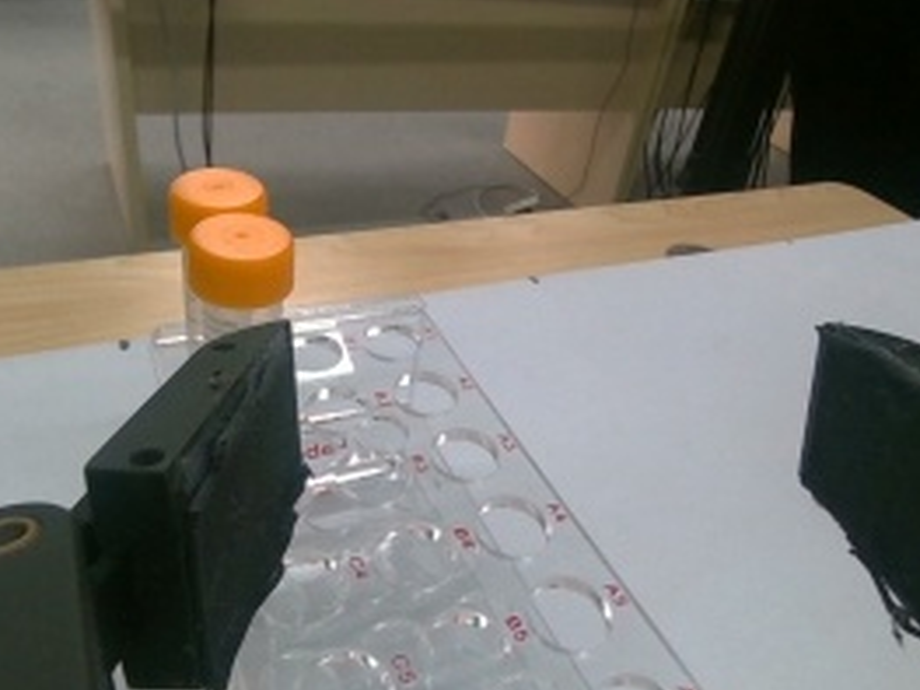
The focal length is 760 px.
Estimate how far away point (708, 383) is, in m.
0.350
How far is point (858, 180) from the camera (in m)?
1.353
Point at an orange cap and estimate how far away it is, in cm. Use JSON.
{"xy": [243, 246], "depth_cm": 14.9}
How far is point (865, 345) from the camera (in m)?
0.091
